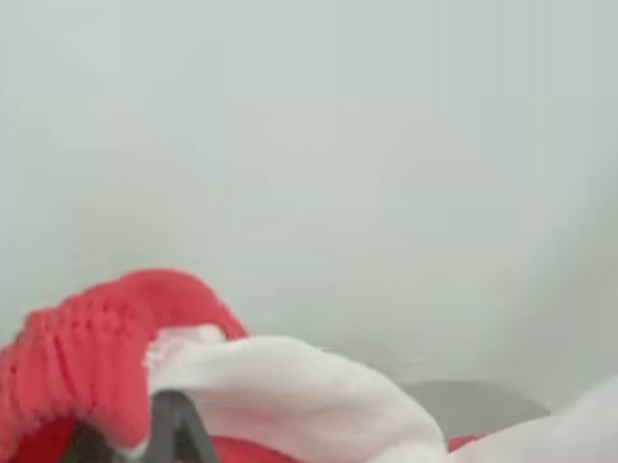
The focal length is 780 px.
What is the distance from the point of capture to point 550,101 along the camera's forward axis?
2.319ft

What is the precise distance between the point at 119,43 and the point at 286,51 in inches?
4.58

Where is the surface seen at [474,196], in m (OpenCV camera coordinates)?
(0.136, -0.024, 0.717)

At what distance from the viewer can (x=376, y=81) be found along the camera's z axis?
582mm

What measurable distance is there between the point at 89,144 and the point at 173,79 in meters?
0.062

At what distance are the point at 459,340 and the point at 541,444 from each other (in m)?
0.631

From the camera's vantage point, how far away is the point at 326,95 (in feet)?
1.840

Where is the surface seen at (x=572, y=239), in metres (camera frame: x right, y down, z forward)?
(0.253, 0.014, 0.847)

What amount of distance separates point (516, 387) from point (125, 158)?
633 millimetres

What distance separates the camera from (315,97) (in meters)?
0.556

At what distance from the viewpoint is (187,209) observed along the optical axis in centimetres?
53.7

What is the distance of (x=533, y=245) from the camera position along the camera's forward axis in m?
0.811

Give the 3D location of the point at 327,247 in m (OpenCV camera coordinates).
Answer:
(0.016, 0.014, 0.643)

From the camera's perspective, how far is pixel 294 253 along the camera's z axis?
0.624 meters

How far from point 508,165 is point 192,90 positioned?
324mm

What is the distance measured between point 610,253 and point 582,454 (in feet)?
2.403

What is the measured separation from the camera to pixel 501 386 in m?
0.941

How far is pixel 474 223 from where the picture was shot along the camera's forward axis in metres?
0.738
